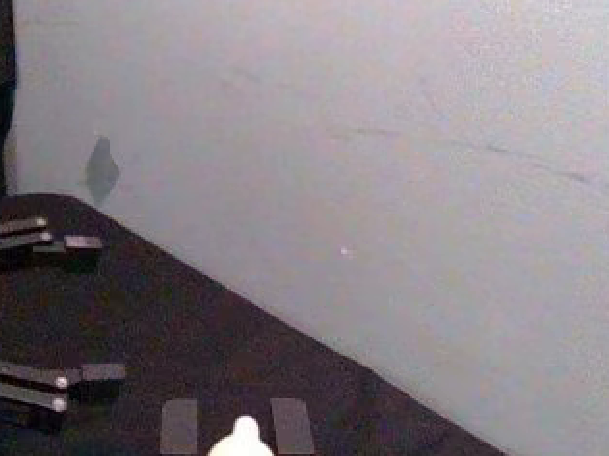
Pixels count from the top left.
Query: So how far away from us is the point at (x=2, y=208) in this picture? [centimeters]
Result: 76.3 centimeters
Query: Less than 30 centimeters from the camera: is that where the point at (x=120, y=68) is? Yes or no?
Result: no
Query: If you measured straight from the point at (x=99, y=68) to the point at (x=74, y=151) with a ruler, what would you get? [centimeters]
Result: 11.3 centimeters
